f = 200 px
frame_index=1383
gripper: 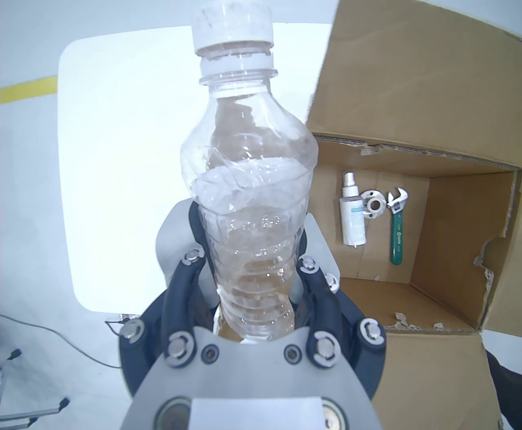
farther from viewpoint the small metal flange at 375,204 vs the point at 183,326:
the small metal flange at 375,204
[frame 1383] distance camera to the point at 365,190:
12.0 in
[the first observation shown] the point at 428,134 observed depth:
6.3 in
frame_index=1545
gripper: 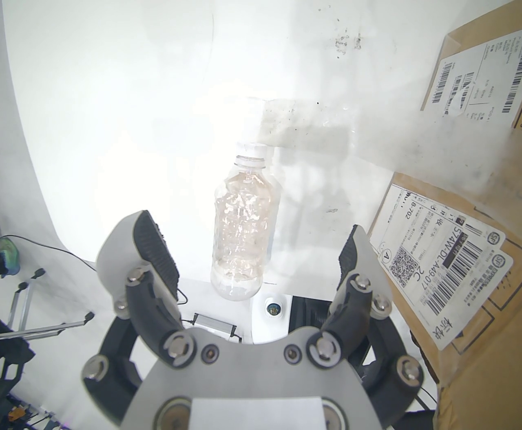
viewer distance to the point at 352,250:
4.0 in
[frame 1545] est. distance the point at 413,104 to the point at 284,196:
6.2 in
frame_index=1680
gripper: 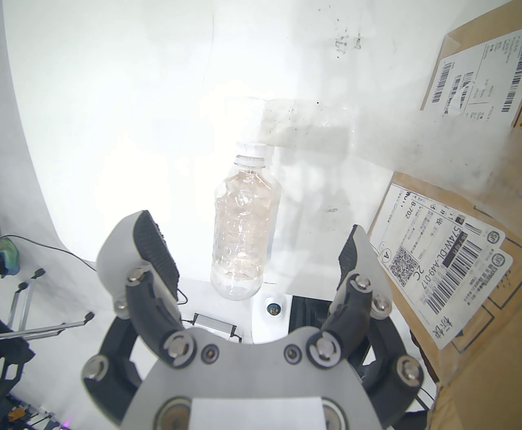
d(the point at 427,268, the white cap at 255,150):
6.6 in
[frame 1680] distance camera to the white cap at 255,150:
7.0 in
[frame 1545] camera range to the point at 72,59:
7.8 in
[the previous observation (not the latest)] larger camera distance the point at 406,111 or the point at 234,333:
the point at 234,333
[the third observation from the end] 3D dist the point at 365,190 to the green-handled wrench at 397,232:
3.6 in
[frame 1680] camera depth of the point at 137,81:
8.0 in
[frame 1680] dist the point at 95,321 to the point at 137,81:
74.4 in
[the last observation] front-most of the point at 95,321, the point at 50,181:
the point at 50,181
